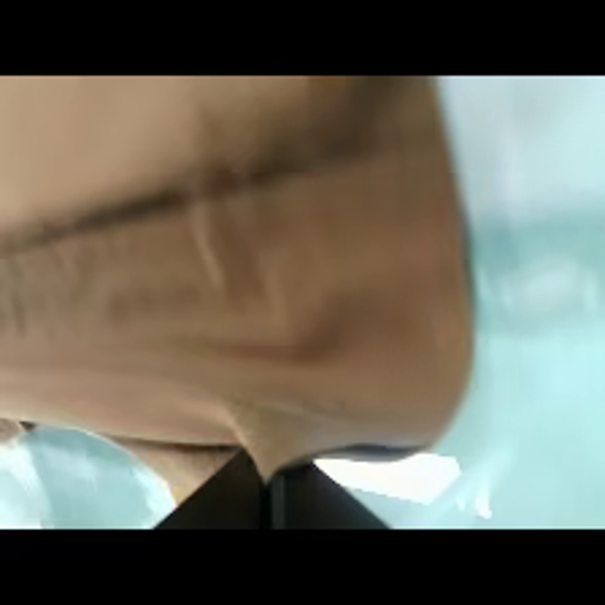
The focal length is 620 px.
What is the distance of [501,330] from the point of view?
193 millimetres

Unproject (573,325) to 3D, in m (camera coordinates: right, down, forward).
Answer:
(0.088, -0.003, 0.176)

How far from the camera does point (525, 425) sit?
7.88 inches

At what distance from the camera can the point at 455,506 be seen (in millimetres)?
235

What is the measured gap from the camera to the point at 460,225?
189 mm

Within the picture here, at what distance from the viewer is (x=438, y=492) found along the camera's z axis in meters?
0.238

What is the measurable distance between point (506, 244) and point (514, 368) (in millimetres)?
40

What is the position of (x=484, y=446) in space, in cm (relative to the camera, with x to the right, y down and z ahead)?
(7.7, 3.9, 21.5)

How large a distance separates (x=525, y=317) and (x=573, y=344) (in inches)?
0.60

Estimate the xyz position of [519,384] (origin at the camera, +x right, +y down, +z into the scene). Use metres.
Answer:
(0.081, 0.015, 0.196)

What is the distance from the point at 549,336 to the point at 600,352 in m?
0.014

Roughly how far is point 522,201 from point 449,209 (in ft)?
0.076

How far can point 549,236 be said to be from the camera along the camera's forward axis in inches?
6.72

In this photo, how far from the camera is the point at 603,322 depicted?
170 mm

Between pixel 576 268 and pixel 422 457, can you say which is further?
pixel 422 457

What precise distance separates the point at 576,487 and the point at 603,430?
0.081 feet

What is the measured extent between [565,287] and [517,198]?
0.093ft

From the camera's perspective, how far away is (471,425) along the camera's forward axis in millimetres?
215

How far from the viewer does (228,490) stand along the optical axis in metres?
0.150
